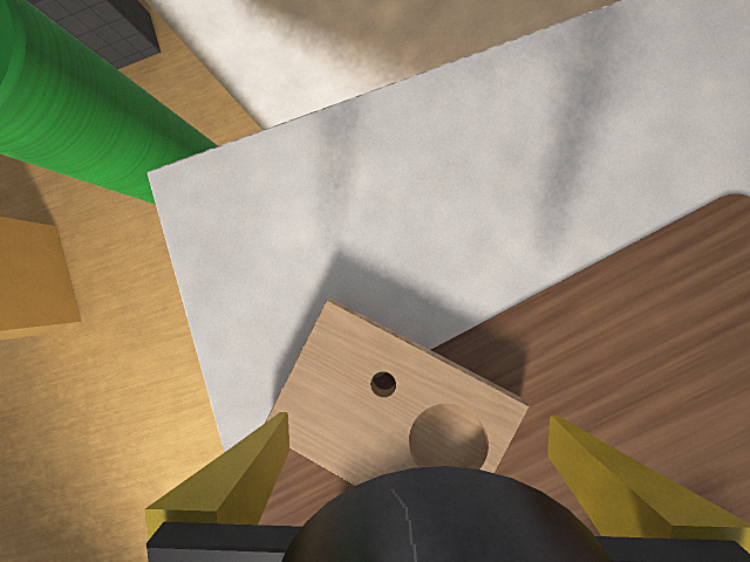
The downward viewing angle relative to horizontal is 85 degrees.
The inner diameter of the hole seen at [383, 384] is 0.5 inches.
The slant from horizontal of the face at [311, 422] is 0 degrees.
